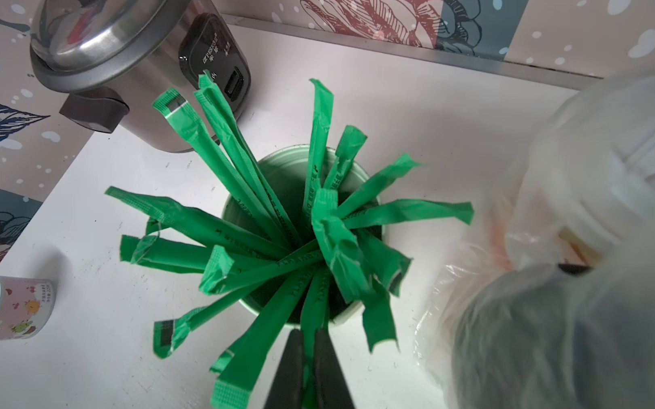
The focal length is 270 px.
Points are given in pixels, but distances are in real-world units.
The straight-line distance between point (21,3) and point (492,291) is 68 cm.
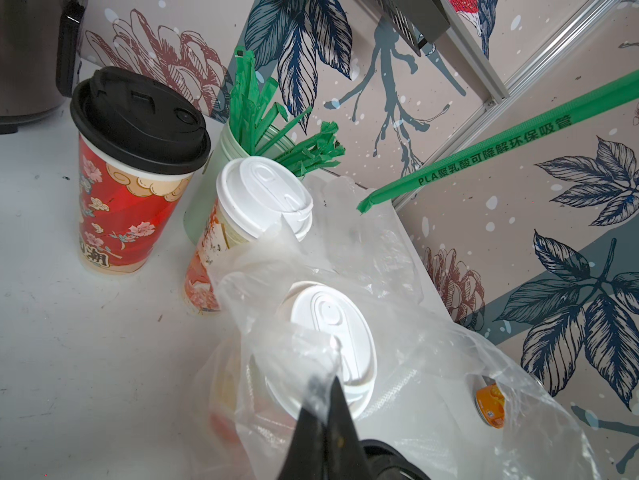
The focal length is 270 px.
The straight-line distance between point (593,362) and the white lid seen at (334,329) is 65 cm.
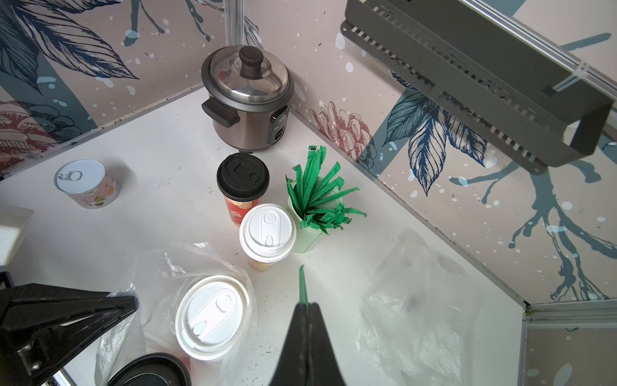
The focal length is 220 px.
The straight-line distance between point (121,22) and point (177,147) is 27 cm.
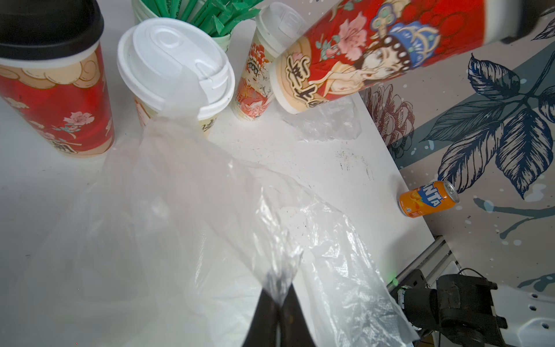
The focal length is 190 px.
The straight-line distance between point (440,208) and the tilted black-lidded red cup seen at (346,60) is 49 cm.
